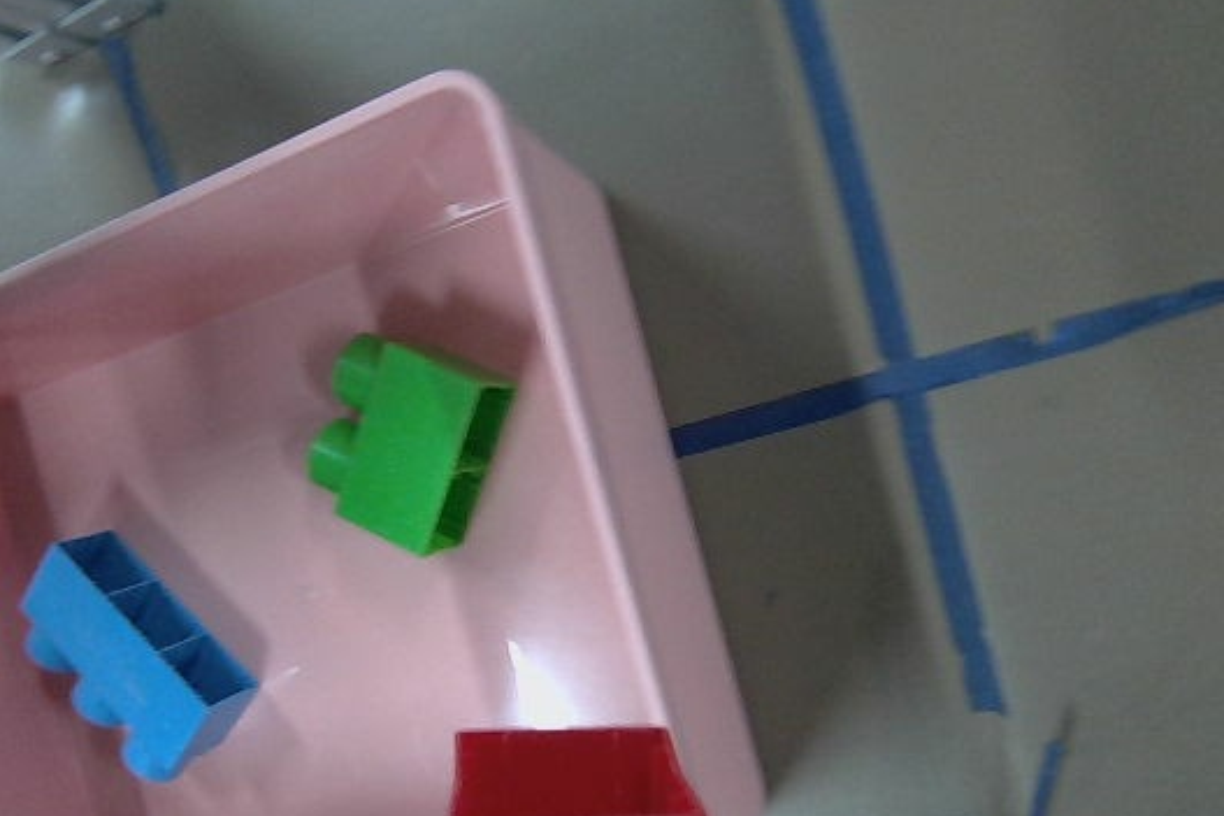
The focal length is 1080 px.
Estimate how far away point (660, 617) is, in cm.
28.8
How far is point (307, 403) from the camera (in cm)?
40.7
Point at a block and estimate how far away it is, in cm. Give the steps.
Position in the image: (159, 680)
Opposite edges: (41, 565), (212, 745)
Span in pixels = sqrt((212 - 41)**2 + (745 - 565)**2) = 248 px
Actual span ~ 9.9 cm
Depth = focal length * actual span / span in pixels = 1080 * 9.9 / 248 = 43.1 cm
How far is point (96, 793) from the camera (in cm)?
48.7
